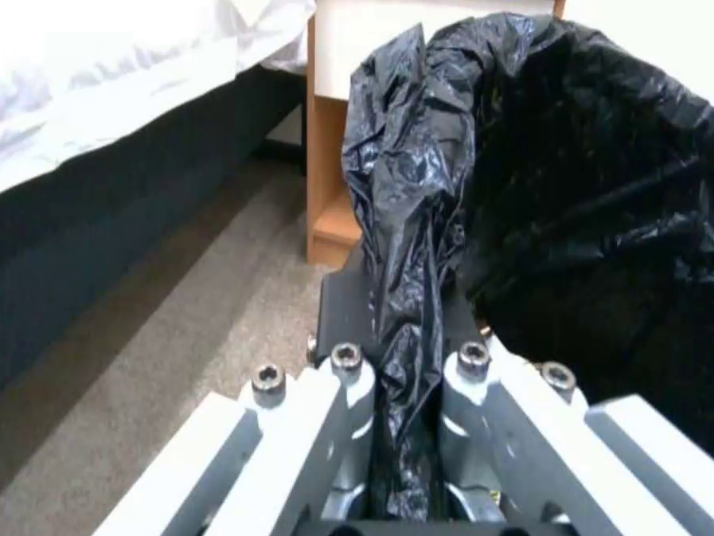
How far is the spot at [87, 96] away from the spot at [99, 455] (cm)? 37.6 cm
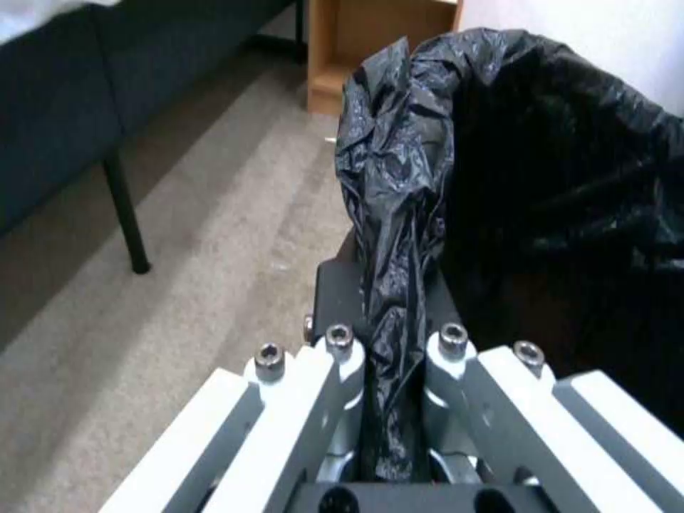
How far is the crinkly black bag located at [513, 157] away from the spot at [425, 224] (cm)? 9.3 cm
